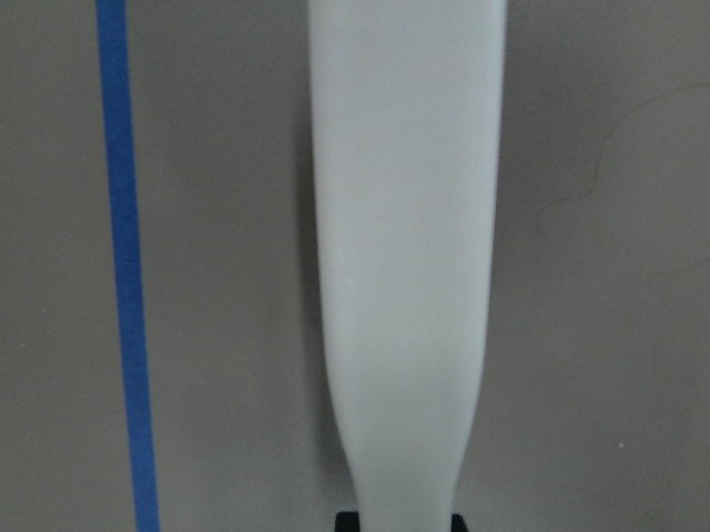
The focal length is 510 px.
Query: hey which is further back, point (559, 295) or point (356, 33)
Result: Point (559, 295).
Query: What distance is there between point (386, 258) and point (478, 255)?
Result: 2.5 cm.
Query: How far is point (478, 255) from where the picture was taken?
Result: 13.4 cm.
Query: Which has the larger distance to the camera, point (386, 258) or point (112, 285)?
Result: Point (112, 285).
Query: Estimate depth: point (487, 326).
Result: 20.0 cm.
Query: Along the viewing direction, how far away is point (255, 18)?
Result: 17.4 cm.
